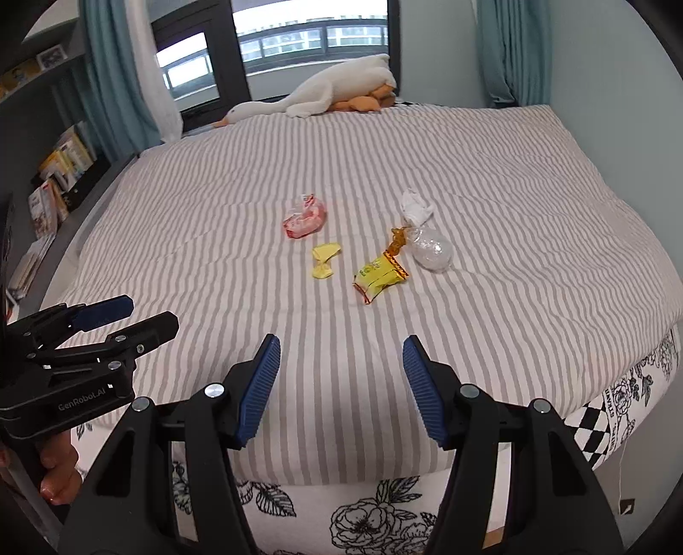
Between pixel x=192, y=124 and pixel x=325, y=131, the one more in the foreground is pixel x=325, y=131.
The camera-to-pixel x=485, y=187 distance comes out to 56 cm.
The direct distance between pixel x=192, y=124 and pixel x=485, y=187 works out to 135 cm.
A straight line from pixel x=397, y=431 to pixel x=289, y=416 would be 13 cm long.
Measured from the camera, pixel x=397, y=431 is 27 cm away.
